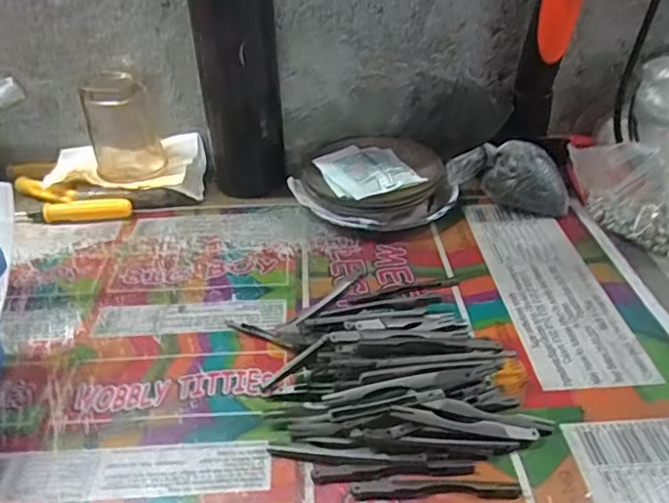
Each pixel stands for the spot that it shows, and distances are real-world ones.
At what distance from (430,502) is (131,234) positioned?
1.034 feet

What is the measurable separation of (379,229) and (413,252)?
0.121 ft

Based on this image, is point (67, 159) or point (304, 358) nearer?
point (304, 358)

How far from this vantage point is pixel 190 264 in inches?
17.17

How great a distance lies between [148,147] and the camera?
0.519 metres

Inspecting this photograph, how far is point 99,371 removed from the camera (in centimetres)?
34.8

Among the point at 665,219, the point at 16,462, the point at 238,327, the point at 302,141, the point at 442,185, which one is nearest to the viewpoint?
the point at 16,462

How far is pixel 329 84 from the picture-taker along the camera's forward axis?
0.538m

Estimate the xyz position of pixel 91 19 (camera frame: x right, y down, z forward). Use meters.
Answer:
(-0.205, -0.196, 0.491)

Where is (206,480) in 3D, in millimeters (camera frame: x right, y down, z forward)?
(-63, 113, 287)

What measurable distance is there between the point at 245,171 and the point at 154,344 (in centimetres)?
19.2

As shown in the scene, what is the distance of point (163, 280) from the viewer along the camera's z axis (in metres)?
0.419

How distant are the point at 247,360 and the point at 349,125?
0.938 ft

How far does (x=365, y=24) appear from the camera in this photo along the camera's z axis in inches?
20.15

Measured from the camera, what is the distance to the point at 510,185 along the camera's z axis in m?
0.467

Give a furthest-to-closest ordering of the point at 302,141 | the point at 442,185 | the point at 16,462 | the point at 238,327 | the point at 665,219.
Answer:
the point at 302,141, the point at 442,185, the point at 665,219, the point at 238,327, the point at 16,462

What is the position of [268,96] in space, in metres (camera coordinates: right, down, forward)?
(-0.054, -0.127, 0.478)

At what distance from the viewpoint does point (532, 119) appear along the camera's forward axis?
0.525 m

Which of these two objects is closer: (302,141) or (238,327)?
(238,327)

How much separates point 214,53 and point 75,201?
0.169 meters

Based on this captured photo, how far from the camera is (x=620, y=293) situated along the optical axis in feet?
1.314

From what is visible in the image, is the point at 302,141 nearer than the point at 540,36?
No

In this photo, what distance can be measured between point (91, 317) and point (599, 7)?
48.7 centimetres
